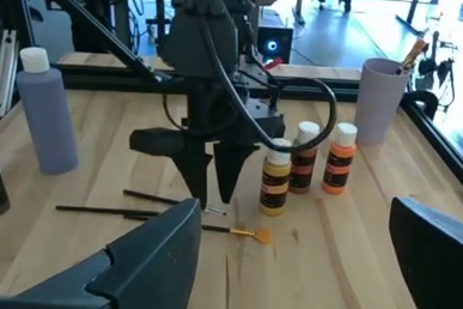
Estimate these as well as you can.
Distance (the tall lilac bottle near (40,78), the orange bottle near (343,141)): 38 centimeters.
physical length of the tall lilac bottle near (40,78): 17 centimeters.
